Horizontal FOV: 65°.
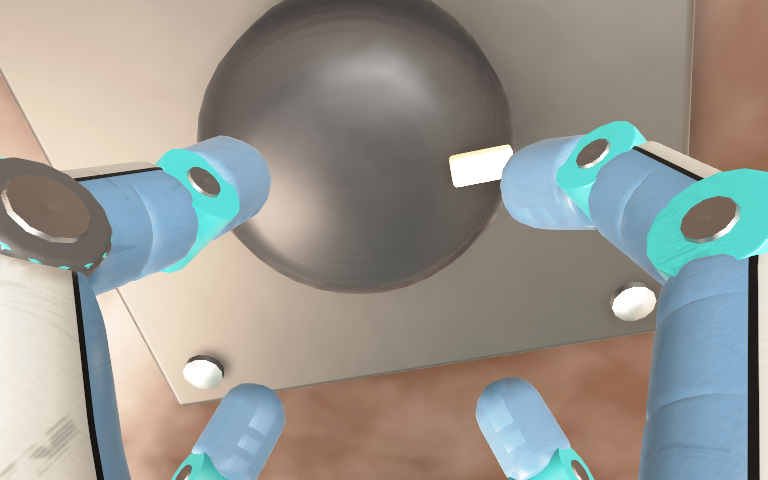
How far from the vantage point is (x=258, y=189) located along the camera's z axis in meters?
0.103

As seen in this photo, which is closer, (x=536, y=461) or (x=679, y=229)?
(x=679, y=229)

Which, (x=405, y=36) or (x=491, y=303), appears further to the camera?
(x=491, y=303)

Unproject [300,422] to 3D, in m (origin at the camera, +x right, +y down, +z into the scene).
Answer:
(-0.038, 0.082, 0.274)

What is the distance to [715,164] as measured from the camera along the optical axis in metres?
0.208

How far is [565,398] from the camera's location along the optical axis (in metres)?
0.265

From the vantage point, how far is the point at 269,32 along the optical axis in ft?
0.501

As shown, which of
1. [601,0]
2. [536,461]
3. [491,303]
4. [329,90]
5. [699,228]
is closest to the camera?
[699,228]

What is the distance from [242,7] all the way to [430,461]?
0.214m

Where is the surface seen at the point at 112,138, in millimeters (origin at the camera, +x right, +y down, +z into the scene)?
(-88, -33, 196)

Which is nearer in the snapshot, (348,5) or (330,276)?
(348,5)

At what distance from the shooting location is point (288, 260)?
174 millimetres

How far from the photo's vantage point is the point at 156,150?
19.8 centimetres

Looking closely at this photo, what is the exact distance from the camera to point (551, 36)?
179mm

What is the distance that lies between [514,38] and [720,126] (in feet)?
0.261

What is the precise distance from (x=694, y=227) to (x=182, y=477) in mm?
111

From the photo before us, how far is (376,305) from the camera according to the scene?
230mm

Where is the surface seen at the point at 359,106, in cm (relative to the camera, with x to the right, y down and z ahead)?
(-0.6, -3.3, 14.9)

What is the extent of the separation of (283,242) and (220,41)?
0.064 m

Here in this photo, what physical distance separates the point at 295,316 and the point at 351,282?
0.201 ft

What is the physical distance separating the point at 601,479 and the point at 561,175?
249mm

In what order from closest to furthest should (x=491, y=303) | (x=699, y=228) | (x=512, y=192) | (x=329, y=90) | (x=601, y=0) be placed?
1. (x=699, y=228)
2. (x=512, y=192)
3. (x=329, y=90)
4. (x=601, y=0)
5. (x=491, y=303)

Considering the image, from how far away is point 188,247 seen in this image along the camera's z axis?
85mm
